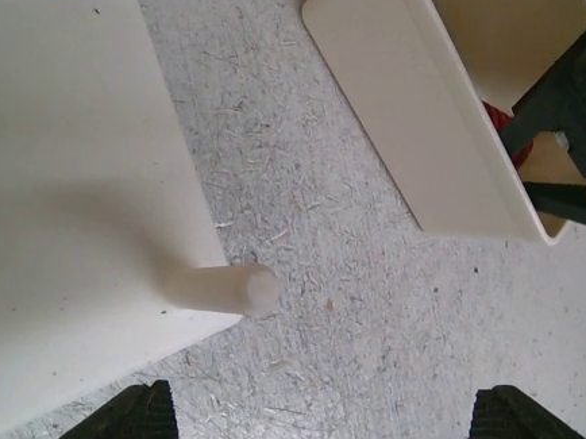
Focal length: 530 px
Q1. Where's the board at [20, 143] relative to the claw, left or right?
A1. left

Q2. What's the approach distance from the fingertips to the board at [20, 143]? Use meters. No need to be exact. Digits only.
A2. 0.08

